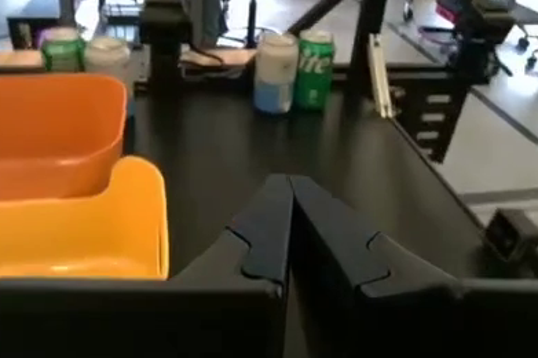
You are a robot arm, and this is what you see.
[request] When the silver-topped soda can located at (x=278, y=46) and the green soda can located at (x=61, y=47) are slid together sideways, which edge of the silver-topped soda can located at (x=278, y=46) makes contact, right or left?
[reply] Left
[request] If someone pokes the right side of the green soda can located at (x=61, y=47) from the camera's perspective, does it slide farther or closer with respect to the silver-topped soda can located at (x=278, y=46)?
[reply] Farther
